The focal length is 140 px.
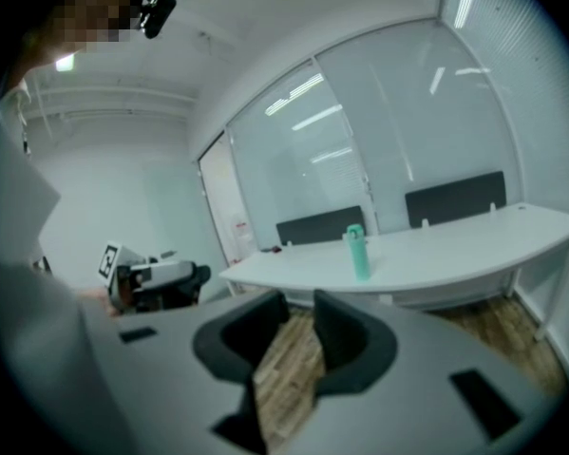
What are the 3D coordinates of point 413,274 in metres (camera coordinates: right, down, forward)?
(0.493, 0.186, 0.420)

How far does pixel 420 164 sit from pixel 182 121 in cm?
378.0

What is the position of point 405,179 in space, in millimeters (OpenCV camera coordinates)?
(804, -319, 745)

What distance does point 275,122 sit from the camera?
3.858 feet

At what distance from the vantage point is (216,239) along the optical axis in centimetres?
226.8

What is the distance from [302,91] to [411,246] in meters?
1.44

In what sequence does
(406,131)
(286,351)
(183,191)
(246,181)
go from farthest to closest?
(183,191)
(246,181)
(286,351)
(406,131)

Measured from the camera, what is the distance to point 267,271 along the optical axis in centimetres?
96.8

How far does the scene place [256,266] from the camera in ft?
3.71

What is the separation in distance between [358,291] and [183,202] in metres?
2.42

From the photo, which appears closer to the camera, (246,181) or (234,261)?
(246,181)

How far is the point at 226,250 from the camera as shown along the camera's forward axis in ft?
8.79

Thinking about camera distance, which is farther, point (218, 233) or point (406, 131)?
point (218, 233)

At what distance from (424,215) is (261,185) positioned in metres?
1.42

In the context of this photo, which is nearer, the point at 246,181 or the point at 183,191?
the point at 246,181

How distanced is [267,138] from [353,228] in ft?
4.11

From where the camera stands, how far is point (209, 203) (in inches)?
88.69

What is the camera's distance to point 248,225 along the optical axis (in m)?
1.71

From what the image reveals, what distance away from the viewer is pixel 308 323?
4.225 feet

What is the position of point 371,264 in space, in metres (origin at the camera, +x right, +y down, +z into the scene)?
(0.420, 0.183, 0.614)

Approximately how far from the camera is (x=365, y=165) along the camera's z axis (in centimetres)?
87.6

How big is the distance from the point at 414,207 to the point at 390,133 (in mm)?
528

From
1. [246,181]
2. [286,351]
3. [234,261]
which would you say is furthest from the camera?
[234,261]
